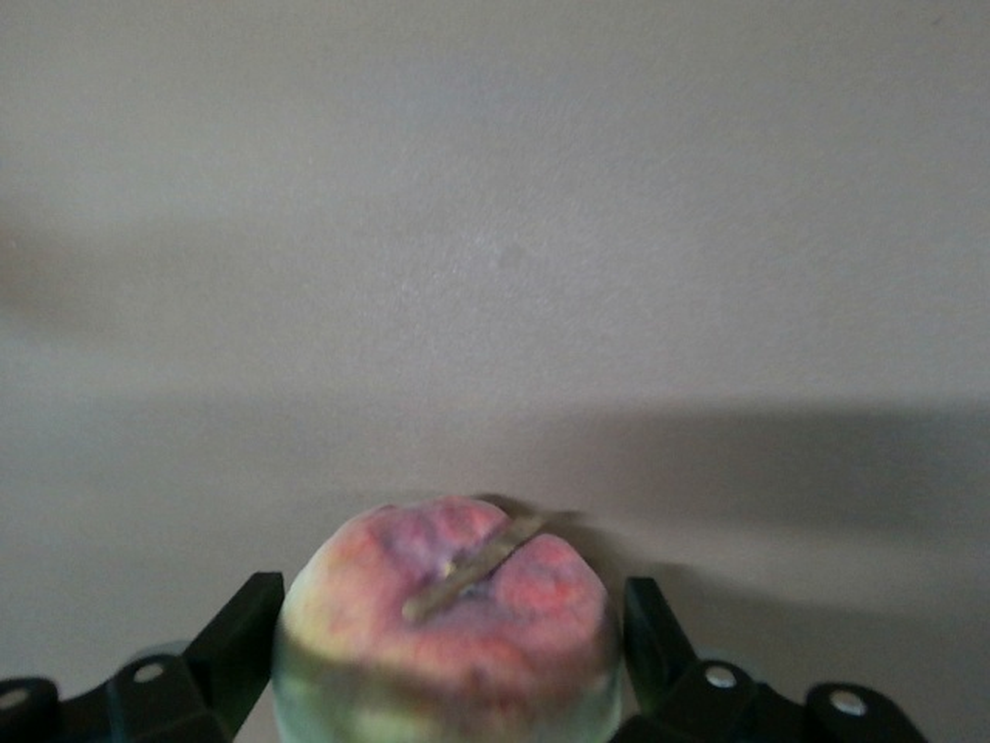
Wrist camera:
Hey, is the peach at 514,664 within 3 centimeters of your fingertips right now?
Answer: No.
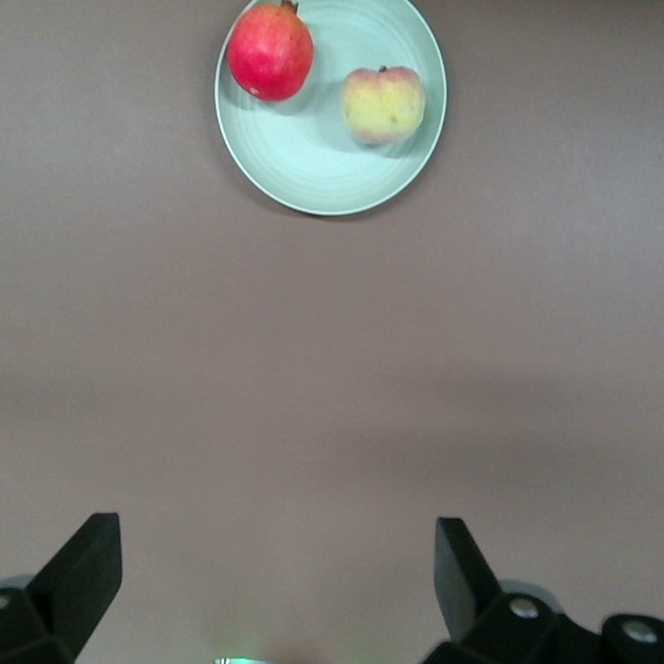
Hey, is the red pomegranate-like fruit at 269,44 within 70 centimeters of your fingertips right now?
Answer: Yes.
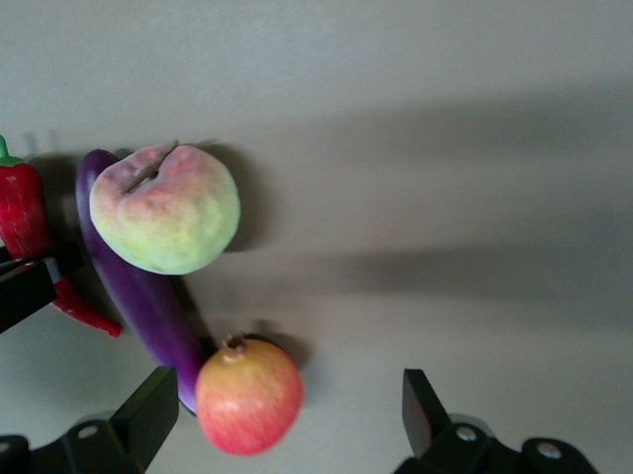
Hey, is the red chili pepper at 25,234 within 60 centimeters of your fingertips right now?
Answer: Yes.
